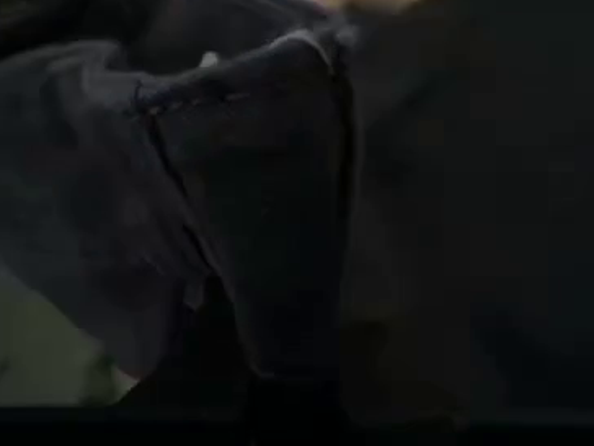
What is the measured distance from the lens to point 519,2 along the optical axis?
317 mm

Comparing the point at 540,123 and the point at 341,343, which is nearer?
the point at 341,343

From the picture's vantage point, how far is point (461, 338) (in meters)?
0.287

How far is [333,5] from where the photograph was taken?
15.58 inches

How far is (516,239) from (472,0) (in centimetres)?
14.9

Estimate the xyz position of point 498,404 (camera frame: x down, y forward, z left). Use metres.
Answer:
(0.086, 0.271, -0.094)

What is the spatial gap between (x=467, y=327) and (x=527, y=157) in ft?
0.303

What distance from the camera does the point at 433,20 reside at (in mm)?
345

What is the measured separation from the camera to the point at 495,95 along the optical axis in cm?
31.1

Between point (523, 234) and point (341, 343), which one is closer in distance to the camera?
point (341, 343)

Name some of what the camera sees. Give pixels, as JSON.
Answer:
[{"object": "garment", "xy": [258, 321]}]

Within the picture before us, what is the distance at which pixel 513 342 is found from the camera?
0.275 meters

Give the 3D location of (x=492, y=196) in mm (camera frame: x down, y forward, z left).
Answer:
(-14, 297, -100)

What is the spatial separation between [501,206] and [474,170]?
25mm

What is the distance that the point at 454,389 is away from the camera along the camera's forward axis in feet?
0.930

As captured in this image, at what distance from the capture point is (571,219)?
10.83 inches

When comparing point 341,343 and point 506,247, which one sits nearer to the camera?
point 341,343

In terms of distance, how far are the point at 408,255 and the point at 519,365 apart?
77 millimetres
